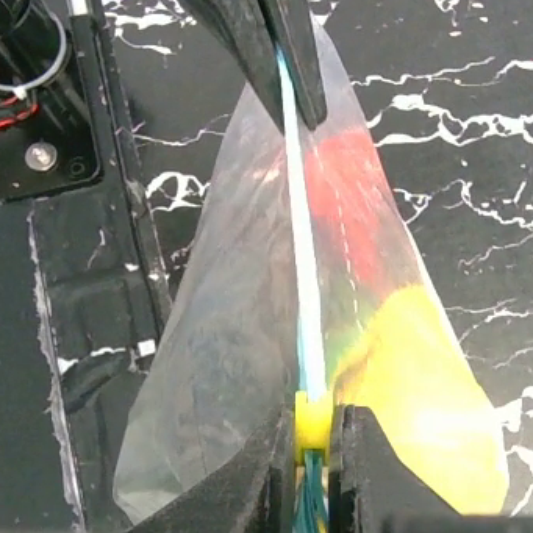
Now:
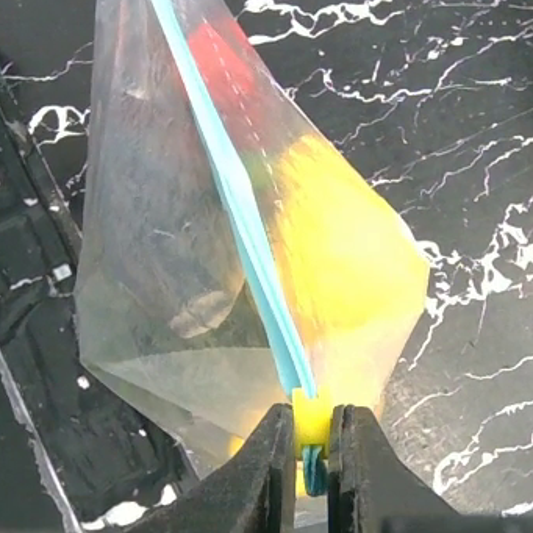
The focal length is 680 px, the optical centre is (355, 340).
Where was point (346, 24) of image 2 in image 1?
[496, 137]
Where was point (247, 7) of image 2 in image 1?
[395, 103]
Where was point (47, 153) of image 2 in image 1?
[158, 221]
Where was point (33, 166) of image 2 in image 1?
[142, 230]
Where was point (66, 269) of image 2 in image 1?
[151, 345]
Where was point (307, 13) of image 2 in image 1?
[456, 119]
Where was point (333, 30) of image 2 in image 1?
[481, 141]
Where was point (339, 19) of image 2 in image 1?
[490, 131]
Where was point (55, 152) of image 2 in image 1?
[167, 220]
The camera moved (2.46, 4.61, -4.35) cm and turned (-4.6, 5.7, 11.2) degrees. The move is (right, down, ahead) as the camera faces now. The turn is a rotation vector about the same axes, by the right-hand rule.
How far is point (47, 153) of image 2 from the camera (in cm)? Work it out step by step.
Match in image 1: (158, 221)
Lens distortion: small
Corrected for the turn = (158, 221) rotated by (4.6, -5.7, -11.2) degrees = (53, 208)
Parallax in y = 208 - 153 = 55 px
Pixels from centre = 208 - 340 = -132 px
Depth = (focal length · move down - pixels from centre · move ahead) / parallax = (680 · 4.61 - (-132) · (-4.35)) / 55 = (3134.8 - 574.2) / 55 = 2560.6 / 55 = 46.6 cm
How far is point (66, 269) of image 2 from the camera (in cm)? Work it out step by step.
Match in image 1: (151, 345)
Lens distortion: small
Corrected for the turn = (151, 345) rotated by (4.6, -5.7, -11.2) degrees = (75, 338)
Parallax in y = 338 - 269 = 69 px
Pixels from centre = 338 - 340 = -2 px
Depth = (focal length · move down - pixels from centre · move ahead) / parallax = (680 · 4.61 - (-2) · (-4.35)) / 69 = (3134.8 - 8.7) / 69 = 3126.1 / 69 = 45.3 cm
